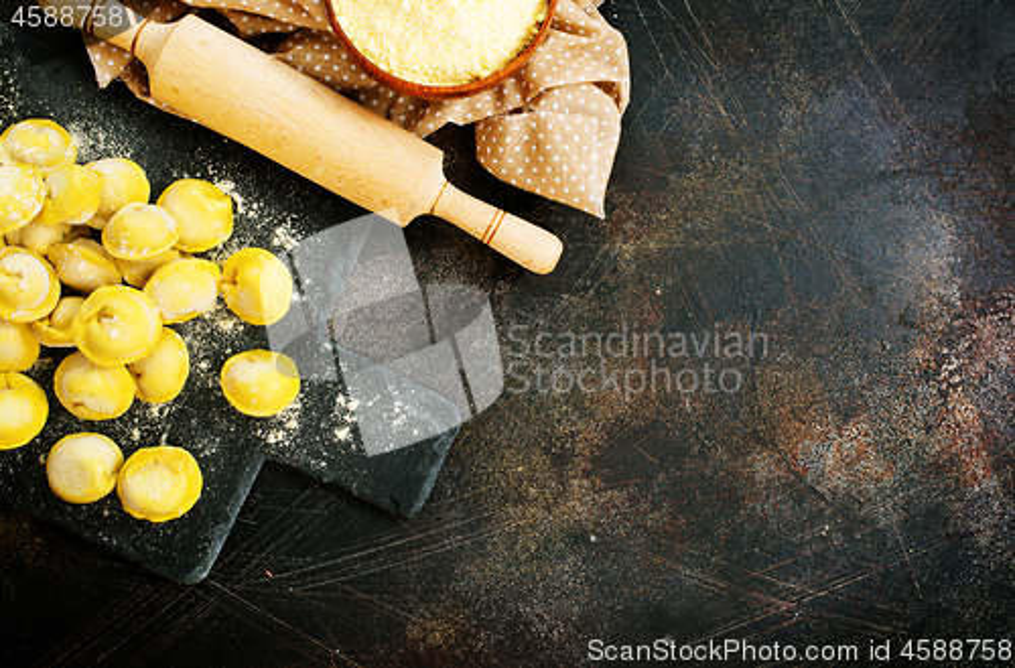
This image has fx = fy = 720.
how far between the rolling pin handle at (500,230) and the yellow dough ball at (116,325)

That's roughly 19.5 cm.

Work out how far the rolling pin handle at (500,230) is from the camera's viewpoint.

Roughly 38.4 cm.

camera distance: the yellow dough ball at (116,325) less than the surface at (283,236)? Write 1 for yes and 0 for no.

1

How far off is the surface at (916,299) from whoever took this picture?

Its depth is about 44.0 cm.

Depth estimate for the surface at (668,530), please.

Estimated at 43.3 cm.

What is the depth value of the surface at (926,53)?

Its depth is about 43.9 cm.

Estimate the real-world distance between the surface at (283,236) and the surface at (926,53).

Roughly 40.1 cm.

